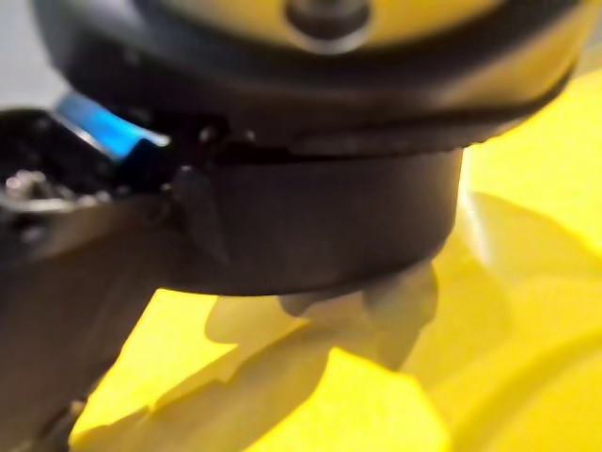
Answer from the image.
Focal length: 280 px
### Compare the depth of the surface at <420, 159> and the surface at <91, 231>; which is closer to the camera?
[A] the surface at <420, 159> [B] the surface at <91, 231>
B

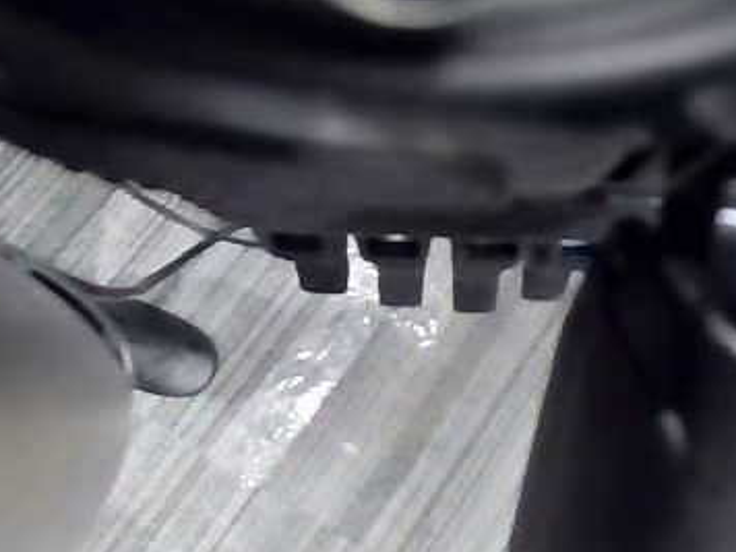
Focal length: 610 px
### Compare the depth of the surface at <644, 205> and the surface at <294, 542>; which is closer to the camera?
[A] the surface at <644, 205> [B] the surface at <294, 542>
A

